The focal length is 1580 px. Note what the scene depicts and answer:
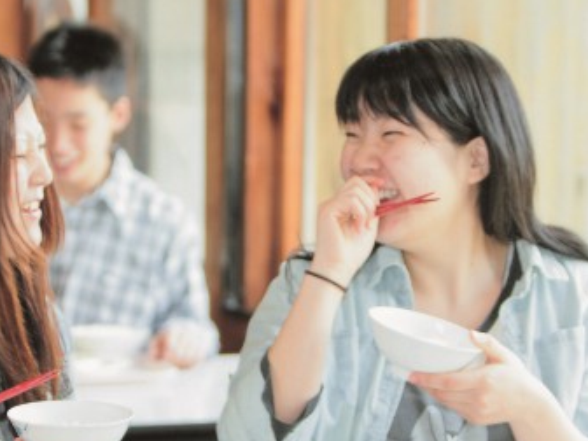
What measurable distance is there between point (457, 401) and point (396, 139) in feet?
1.46

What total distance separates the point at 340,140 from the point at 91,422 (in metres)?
2.17

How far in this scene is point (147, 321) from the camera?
13.7ft

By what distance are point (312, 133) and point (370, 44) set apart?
515 millimetres

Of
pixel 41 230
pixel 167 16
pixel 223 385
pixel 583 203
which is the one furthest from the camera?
pixel 167 16

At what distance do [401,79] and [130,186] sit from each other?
2059 mm

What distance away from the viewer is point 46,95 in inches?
158

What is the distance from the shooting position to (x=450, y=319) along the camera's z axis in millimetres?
2289

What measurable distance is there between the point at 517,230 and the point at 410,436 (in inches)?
13.5

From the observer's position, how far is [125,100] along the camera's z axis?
409cm

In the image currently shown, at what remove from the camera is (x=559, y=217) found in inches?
112

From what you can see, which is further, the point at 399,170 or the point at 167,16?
the point at 167,16

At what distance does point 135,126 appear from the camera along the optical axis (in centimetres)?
559

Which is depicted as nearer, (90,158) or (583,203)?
(583,203)

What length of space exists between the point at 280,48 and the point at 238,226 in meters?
0.53

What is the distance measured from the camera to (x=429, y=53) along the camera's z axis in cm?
223

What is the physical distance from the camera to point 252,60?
14.5 ft

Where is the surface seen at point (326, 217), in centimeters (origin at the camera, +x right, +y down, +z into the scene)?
(4, 0, 213)

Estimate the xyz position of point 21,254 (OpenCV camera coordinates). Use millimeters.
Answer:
(-355, 44, 2049)

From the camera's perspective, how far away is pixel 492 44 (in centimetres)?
308

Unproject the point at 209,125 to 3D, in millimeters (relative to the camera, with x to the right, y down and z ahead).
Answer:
(-254, -285, 4732)

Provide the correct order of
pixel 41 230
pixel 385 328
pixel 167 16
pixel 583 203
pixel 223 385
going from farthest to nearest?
pixel 167 16, pixel 223 385, pixel 583 203, pixel 41 230, pixel 385 328

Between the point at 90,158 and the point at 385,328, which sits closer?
the point at 385,328
